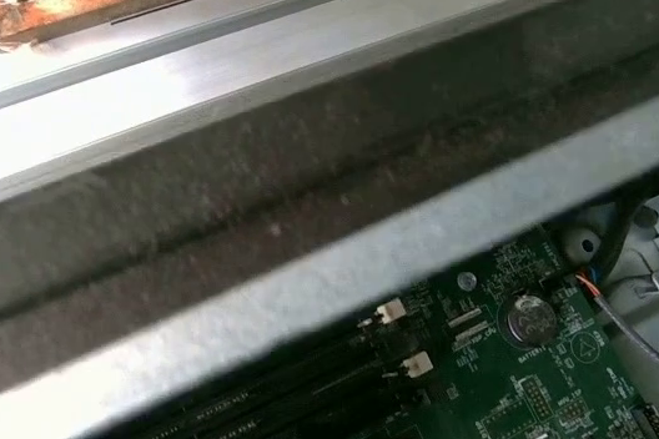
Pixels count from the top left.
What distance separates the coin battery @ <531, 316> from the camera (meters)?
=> 0.192 meters
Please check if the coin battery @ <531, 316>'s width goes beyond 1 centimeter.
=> Yes
